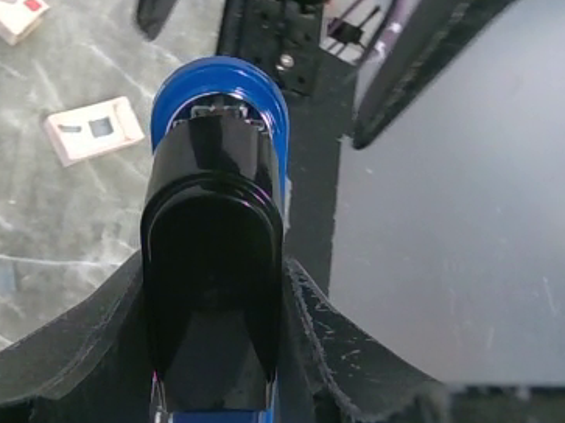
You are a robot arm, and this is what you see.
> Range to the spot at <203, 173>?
approximately 11.0 cm
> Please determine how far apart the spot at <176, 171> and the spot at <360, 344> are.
approximately 4.6 cm
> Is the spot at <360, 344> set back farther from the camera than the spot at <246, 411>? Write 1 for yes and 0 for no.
0
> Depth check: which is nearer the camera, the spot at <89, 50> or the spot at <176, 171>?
the spot at <176, 171>
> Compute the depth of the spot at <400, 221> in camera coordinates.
approximately 50.9 cm
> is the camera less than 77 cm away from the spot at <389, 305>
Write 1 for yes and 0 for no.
1
